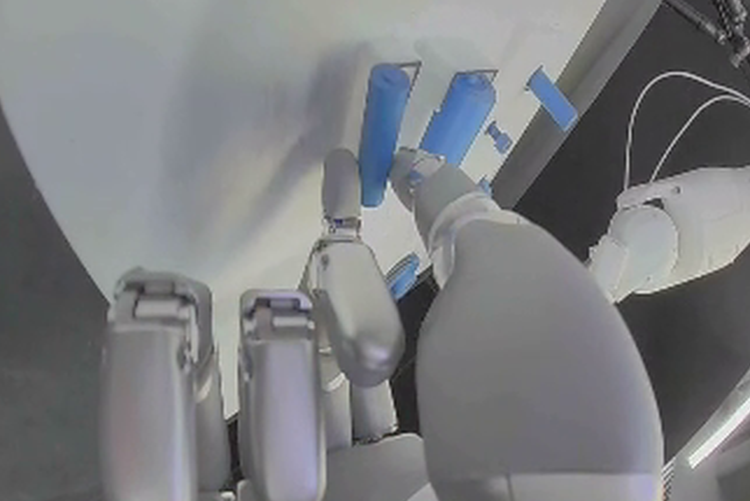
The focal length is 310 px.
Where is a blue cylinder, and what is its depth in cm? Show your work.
Location: (469, 99)
Edges: (441, 105), (481, 125)
Apparent span = √((481 − 441)² + (125 − 105)²) = 45 px
Real span ≈ 2.1 cm
Distance from the camera = focal length × real span ÷ apparent span = 310 × 2.1 ÷ 45 = 14.5 cm
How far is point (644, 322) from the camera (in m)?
0.772
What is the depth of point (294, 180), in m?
0.138
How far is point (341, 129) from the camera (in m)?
0.136
